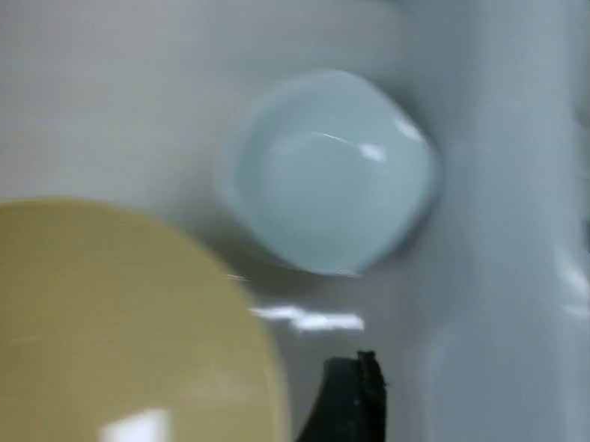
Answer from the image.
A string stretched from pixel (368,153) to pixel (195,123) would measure 11.8cm.
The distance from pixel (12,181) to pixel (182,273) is 16.1cm.
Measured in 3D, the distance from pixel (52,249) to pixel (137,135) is 15.5cm.
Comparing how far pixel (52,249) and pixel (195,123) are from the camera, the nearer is pixel (52,249).
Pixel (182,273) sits 31.9cm from the camera.
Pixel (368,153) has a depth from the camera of 43.9cm.
